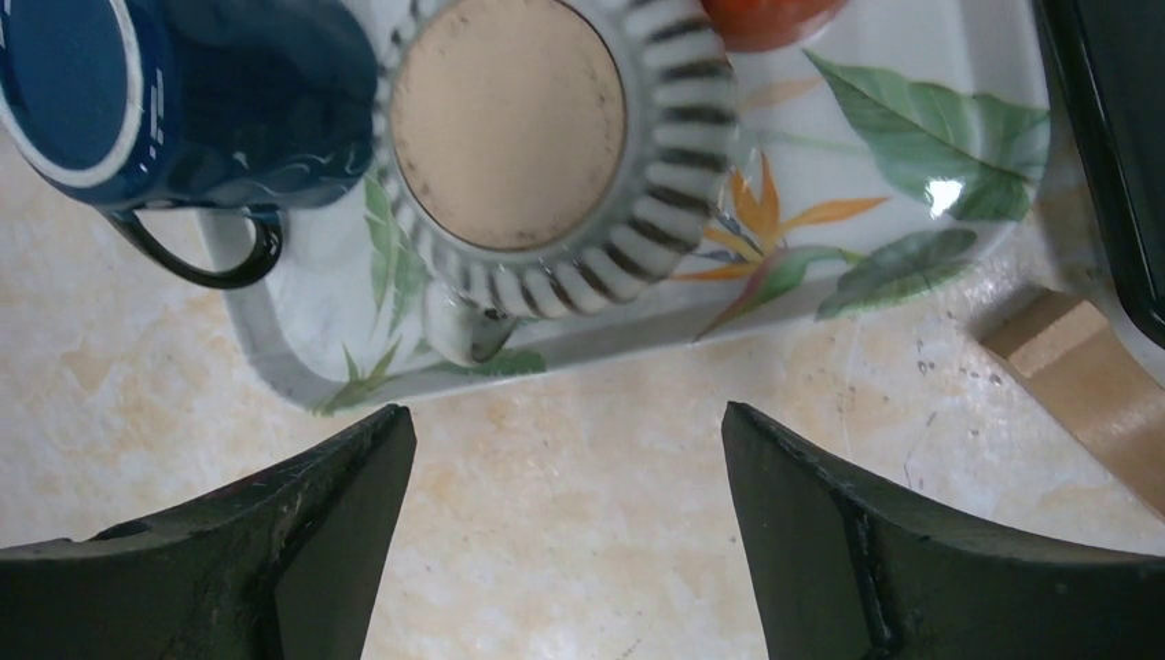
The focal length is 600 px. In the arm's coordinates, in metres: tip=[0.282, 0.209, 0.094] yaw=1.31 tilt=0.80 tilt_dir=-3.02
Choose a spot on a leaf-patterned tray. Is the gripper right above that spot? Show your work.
Leaf-patterned tray: pixel (892, 150)
Where the gripper would land: (646, 360)
Offset right in the picture ~ 0.077 m
Offset up in the picture ~ 0.072 m
Picture right, in the arm's axes = (cos(yaw), sin(yaw)) = (cos(1.31), sin(1.31)) = (0.258, 0.966)
Picture up, in the arm's axes = (-sin(yaw), cos(yaw)) = (-0.966, 0.258)
Move = offset right * picture right + offset up * picture up = 0.077 * (0.258, 0.966) + 0.072 * (-0.966, 0.258) = (-0.050, 0.093) m
New position = tip + move = (0.282, 0.209) + (-0.050, 0.093) = (0.232, 0.302) m
Distance to move = sqrt((-0.050)**2 + 0.093**2) = 0.106 m
Lined up (within 0.02 m)? 0.106 >= 0.02, so no
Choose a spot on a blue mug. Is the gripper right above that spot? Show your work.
Blue mug: pixel (187, 103)
Where the gripper would land: (646, 360)
Offset right in the picture ~ -0.111 m
Offset up in the picture ~ 0.081 m
Picture right, in the arm's axes = (cos(yaw), sin(yaw)) = (cos(1.31), sin(1.31)) = (0.258, 0.966)
Picture up, in the arm's axes = (-sin(yaw), cos(yaw)) = (-0.966, 0.258)
Move = offset right * picture right + offset up * picture up = -0.111 * (0.258, 0.966) + 0.081 * (-0.966, 0.258) = (-0.107, -0.086) m
New position = tip + move = (0.282, 0.209) + (-0.107, -0.086) = (0.175, 0.123) m
Distance to move = sqrt((-0.107)**2 + (-0.086)**2) = 0.137 m
Lined up (within 0.02 m)? 0.137 >= 0.02, so no
